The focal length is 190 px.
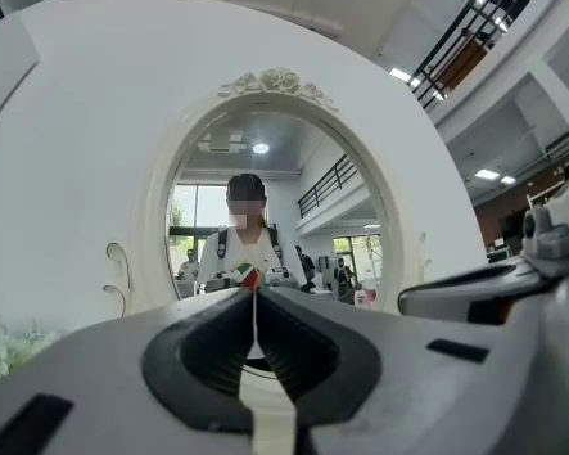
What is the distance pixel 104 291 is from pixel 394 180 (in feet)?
2.02

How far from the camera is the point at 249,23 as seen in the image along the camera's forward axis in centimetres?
56.0

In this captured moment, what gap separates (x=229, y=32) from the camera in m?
0.49

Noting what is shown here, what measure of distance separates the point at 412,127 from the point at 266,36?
70.1 cm

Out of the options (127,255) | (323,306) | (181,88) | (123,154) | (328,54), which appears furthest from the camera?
(328,54)

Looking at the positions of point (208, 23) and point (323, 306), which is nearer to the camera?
point (323, 306)

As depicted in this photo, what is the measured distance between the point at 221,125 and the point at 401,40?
527.4cm

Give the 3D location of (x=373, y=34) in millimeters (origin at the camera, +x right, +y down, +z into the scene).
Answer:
(2011, -3732, 2636)

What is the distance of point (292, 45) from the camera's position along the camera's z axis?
575 mm

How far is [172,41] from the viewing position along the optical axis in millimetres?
394

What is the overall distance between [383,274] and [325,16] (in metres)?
5.01

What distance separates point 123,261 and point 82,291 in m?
0.10

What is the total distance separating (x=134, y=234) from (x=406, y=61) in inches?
234.38

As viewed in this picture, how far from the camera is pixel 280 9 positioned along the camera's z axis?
241.2 cm

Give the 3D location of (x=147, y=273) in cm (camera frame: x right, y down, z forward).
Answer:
(-19.2, 7.4, 23.8)

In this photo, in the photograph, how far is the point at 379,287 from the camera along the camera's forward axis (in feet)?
1.33

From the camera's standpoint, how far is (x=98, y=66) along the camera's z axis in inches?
11.47

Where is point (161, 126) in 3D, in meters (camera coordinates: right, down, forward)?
(-0.259, -0.208, 0.319)

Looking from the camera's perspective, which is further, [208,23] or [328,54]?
[328,54]

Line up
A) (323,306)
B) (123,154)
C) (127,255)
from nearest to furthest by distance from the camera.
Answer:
(323,306) < (127,255) < (123,154)

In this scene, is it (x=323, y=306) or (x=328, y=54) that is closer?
(x=323, y=306)

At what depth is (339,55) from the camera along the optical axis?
68.4 cm

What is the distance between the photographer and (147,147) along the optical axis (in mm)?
302
